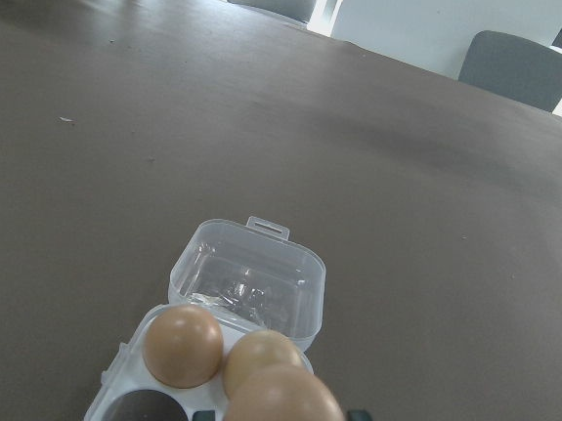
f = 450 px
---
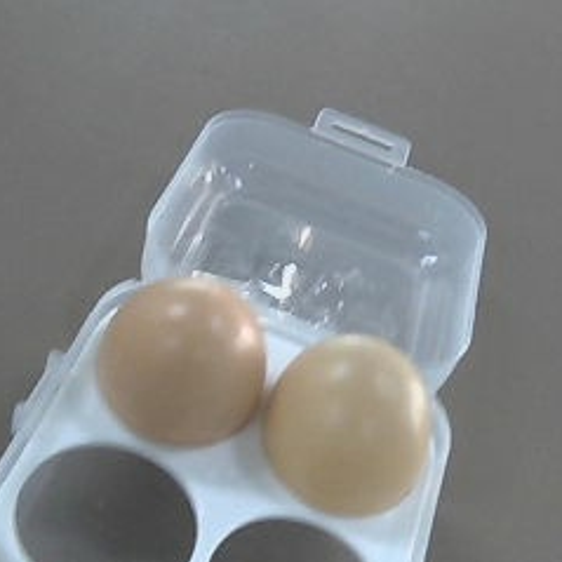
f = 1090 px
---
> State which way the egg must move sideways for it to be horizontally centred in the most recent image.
right
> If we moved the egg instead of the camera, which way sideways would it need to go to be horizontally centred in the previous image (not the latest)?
right
